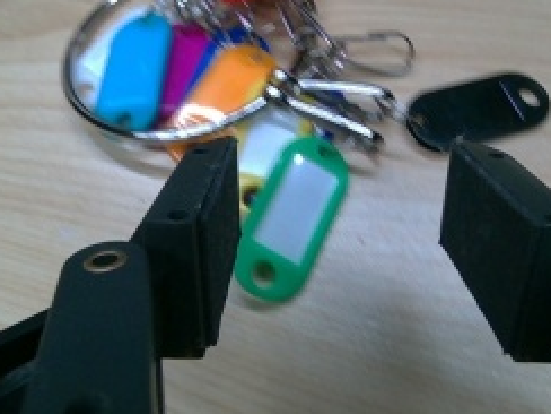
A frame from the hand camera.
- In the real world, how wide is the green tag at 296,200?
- 22 millimeters
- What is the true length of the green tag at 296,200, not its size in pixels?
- 47 millimeters
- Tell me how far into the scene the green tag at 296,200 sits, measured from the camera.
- 133 millimeters
